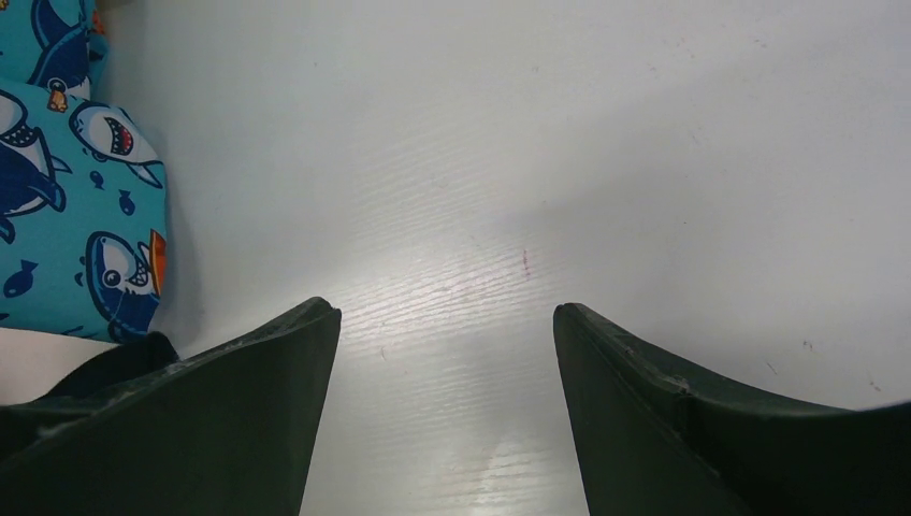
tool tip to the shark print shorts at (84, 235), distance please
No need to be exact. 8 inches.
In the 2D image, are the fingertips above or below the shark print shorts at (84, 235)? Below.
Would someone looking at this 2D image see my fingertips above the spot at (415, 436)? Yes.
